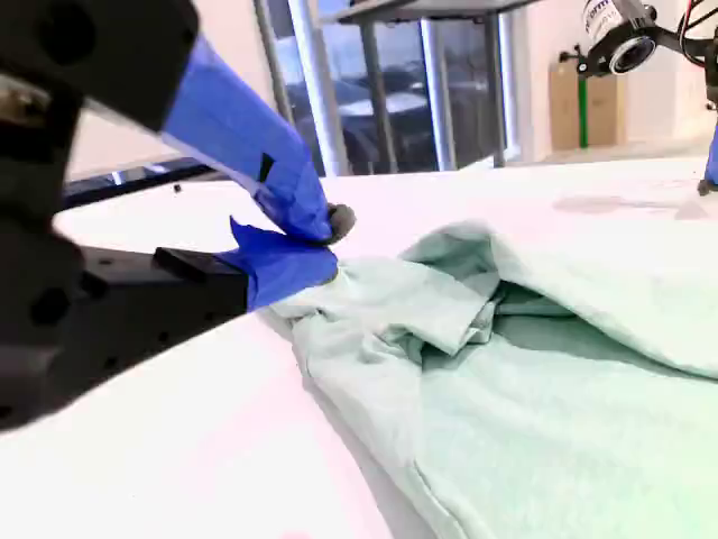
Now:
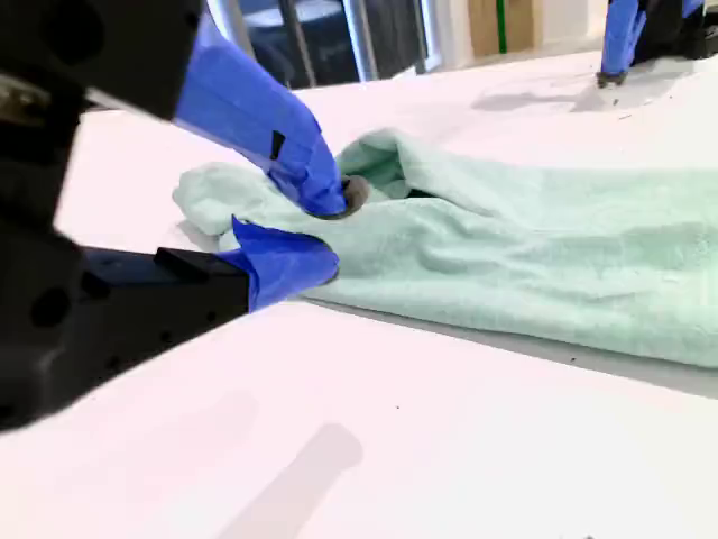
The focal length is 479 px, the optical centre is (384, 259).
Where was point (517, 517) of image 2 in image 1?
out of view
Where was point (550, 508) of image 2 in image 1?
out of view
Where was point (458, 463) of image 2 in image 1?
out of view
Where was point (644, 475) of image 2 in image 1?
out of view
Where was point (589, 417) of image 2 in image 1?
out of view
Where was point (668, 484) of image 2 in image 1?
out of view
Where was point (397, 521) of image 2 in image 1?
out of view
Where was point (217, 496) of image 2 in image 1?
out of view
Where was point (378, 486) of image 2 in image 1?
out of view
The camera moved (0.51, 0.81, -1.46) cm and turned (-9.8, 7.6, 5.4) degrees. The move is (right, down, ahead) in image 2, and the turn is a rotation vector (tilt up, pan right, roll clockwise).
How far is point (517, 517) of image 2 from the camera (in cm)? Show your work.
Match in image 1: out of view, so can't triangulate
Depth ~ 10.4 cm
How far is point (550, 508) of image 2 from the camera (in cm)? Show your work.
Match in image 1: out of view, so can't triangulate
Depth ~ 10.4 cm
